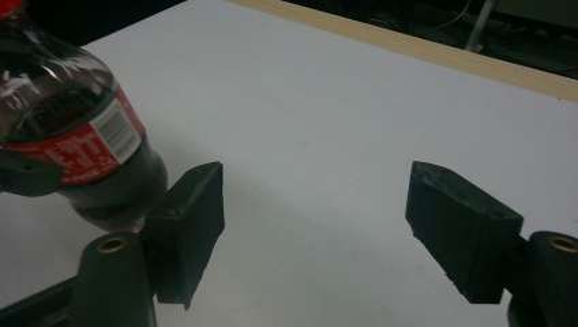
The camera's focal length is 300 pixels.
Input: How far does the spot at (495,226) sit from the spot at (171,259)?
A: 7.4 cm
B: 4.9 cm
Output: A
Input: What's the distance to the spot at (500,82) from the camera position?
A: 37.7 cm
B: 23.3 cm
Output: A
Input: Depth reading at the spot at (495,226)?
A: 2.7 cm
B: 4.2 cm
C: 6.7 cm
Output: C
Input: Tell me the distance from the viewpoint to the spot at (176,64).
A: 23.0 cm
B: 12.7 cm
C: 41.6 cm
D: 75.2 cm
Output: C
Input: What depth does the camera see the spot at (243,108) at?
A: 96.7 cm
B: 34.6 cm
C: 57.8 cm
D: 20.7 cm
Output: B
Input: distance camera the spot at (231,172)
A: 8.9 cm
B: 15.9 cm
C: 5.0 cm
D: 28.4 cm
Output: D
Input: Is the spot at (427,17) nearer the camera than the spot at (171,259) is?
A: Yes
B: No
Output: B
